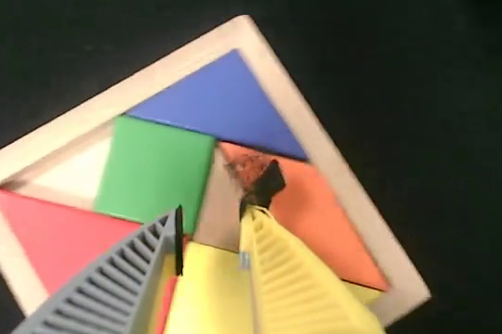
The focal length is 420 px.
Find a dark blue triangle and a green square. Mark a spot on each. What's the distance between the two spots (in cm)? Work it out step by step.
Dark blue triangle: at (220, 109), depth ~ 15.5 cm
Green square: at (153, 171), depth ~ 14.8 cm
Difference across the image ~ 3.3 cm
Depth difference = 15.5 - 14.8 = 0.7 cm
Total distance = sqrt(difference across the image**2 + depth difference**2) = sqrt(3.3**2 + 0.7**2) = 3.4 cm
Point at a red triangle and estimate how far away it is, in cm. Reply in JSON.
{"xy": [57, 233], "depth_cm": 14.3}
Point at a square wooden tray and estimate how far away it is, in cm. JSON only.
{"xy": [323, 159], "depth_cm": 15.3}
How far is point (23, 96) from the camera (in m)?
0.156
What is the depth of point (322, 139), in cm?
15.4
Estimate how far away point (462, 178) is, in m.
0.157
